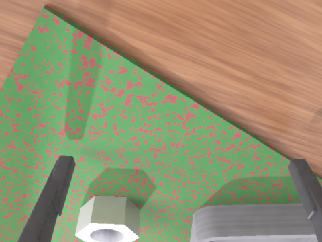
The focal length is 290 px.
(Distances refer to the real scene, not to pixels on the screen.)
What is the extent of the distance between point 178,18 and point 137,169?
0.281 feet

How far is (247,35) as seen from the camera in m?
0.099

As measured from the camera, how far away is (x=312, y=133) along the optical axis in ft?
0.450

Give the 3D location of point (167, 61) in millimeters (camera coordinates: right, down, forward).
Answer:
(3, -22, 107)

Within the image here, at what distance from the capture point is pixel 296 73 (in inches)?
4.37

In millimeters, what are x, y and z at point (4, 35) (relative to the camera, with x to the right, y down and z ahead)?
(-54, -30, 99)

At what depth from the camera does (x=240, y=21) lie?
0.095 meters

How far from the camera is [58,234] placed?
0.209 metres

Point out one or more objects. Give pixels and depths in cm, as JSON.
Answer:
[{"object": "nut", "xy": [110, 217], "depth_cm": 16.2}, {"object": "tray", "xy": [253, 228], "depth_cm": 17.1}]

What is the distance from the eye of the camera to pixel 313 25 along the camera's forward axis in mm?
96

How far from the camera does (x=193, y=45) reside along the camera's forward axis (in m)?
0.102

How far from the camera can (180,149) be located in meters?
0.141
